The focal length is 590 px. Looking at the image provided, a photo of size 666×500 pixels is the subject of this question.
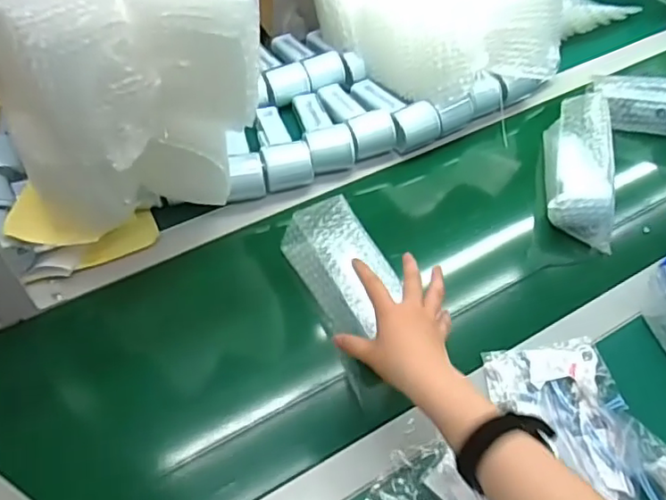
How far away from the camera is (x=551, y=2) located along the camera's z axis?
0.764 meters

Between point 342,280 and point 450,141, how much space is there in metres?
0.342

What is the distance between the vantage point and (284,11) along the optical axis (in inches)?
63.14

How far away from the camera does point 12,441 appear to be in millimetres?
794

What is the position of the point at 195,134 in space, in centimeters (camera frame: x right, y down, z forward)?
(-13.6, -11.5, 59.2)

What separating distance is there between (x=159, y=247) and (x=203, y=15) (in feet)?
0.962

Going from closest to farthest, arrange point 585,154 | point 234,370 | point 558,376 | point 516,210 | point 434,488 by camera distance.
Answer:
point 434,488, point 558,376, point 585,154, point 234,370, point 516,210

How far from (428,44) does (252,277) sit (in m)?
0.409

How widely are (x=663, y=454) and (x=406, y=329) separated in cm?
28.9

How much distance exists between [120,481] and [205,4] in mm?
759

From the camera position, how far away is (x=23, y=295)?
627 mm

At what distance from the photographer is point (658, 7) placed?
107.7cm

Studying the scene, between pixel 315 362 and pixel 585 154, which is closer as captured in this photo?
pixel 585 154

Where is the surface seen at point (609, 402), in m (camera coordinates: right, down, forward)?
(0.278, 0.153, 0.584)

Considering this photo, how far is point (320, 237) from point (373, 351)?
0.620ft

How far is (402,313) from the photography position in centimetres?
50.6

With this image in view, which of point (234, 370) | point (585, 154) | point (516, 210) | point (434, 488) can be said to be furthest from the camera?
point (516, 210)

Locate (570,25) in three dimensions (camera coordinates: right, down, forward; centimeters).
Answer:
(39.0, -36.9, 96.7)

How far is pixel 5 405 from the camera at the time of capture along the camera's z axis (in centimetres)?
76.1

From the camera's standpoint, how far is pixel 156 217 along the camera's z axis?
739 millimetres

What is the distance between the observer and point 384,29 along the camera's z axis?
79.5cm

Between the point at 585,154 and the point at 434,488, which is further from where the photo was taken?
the point at 585,154

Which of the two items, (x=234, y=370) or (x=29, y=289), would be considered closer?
(x=29, y=289)
